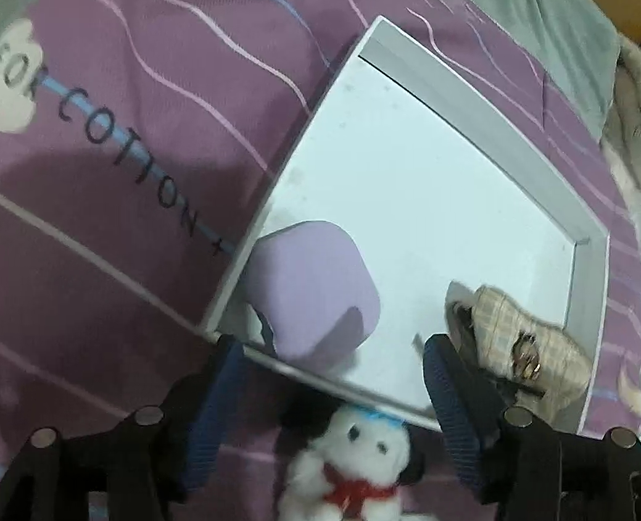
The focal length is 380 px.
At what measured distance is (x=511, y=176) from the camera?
256 mm

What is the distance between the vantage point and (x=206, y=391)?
0.297 feet

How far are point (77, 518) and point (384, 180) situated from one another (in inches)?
8.09

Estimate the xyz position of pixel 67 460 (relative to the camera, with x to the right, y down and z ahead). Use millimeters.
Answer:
(-58, 46, 64)

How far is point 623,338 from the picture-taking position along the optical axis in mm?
266

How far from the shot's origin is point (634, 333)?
279 mm

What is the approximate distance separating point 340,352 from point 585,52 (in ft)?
2.311

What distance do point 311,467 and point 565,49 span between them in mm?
689

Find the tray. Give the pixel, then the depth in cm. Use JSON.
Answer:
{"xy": [459, 100], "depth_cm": 21.6}

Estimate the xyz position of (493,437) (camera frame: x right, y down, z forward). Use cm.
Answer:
(3.7, 3.8, 7.0)

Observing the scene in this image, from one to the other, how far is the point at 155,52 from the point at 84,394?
139 mm

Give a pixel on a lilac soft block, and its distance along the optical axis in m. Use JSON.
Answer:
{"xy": [314, 294], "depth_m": 0.160}

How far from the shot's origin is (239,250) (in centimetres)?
14.2

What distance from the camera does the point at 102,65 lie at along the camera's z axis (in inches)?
4.50

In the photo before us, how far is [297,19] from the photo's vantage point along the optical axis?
176 mm

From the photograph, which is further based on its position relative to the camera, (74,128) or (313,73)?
(313,73)

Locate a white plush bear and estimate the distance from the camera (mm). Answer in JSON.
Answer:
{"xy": [348, 483], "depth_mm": 127}

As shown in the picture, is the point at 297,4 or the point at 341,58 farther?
the point at 341,58

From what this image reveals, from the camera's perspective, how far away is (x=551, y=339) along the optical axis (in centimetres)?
19.4

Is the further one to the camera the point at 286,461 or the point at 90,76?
the point at 286,461
